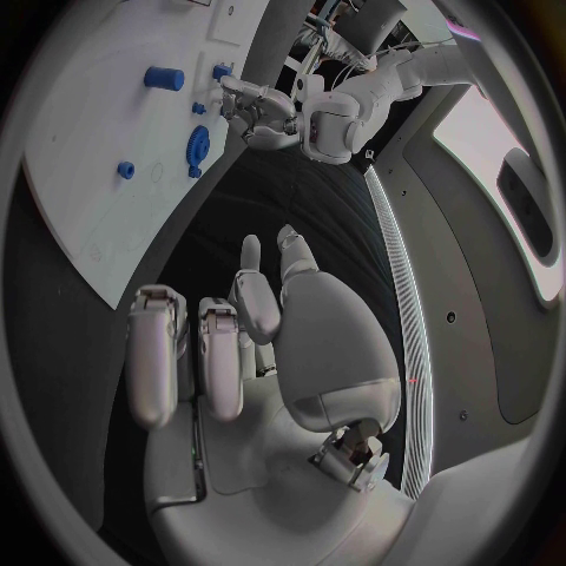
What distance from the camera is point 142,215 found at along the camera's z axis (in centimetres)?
16.5

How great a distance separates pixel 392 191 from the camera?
1.85 metres

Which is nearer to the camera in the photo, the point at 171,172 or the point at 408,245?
the point at 171,172

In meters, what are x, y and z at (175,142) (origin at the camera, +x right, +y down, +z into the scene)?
(-0.152, -0.166, 0.168)

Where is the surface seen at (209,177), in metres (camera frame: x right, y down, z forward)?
(-0.186, -0.228, 0.366)

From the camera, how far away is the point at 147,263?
0.760ft

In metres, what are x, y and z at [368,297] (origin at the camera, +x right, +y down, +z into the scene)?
(0.659, 0.085, 1.052)

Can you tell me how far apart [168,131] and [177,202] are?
123mm

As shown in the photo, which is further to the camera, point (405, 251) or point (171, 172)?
point (405, 251)

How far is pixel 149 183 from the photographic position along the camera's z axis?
6.10 inches

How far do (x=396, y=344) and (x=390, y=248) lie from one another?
3.167 feet

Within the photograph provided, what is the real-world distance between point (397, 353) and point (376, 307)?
37.5cm

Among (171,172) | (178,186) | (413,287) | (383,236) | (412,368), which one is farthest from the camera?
(383,236)

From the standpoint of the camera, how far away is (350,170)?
87.29 inches

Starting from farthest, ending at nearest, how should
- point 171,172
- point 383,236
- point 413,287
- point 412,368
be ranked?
point 383,236, point 413,287, point 412,368, point 171,172

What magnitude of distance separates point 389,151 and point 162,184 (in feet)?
11.13

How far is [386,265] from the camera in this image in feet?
4.67

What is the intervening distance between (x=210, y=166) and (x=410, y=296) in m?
1.65

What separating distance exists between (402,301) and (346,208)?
0.92 m

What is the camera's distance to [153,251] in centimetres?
24.1

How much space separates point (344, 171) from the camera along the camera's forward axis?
200.2 cm

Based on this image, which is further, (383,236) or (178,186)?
(383,236)

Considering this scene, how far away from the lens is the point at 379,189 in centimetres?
211.5
